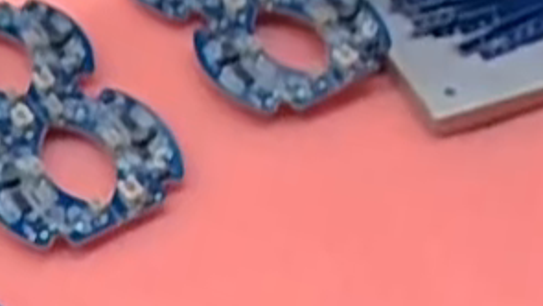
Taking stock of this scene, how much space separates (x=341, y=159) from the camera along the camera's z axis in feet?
1.233

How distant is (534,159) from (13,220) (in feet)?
0.568

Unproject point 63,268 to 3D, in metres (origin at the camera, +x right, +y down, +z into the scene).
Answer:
(-0.066, 0.036, 0.351)

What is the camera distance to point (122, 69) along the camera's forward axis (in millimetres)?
419

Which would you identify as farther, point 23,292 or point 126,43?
point 126,43

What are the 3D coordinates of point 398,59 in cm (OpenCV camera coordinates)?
(4.5, -3.3, 40.4)

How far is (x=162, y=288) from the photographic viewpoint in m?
0.345

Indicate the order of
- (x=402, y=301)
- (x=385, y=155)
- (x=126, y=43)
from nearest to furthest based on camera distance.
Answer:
(x=402, y=301), (x=385, y=155), (x=126, y=43)

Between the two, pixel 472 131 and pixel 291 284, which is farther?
pixel 472 131

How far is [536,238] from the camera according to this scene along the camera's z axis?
356 mm

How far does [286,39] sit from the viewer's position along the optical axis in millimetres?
432

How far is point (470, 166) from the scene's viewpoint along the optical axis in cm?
37.7

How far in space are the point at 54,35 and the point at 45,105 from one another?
0.133ft

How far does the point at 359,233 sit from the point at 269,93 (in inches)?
2.80

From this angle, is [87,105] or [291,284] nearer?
[291,284]

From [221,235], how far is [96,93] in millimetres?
88

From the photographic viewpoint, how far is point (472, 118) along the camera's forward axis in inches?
15.08

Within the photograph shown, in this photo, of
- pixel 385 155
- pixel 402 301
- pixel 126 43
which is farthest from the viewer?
pixel 126 43

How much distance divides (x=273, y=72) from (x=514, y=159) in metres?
0.090

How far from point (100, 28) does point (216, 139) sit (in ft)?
0.262

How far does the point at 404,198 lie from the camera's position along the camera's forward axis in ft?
1.203

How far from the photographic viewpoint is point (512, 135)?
15.07 inches

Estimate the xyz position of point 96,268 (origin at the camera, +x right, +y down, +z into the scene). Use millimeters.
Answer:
(-55, 36, 351)
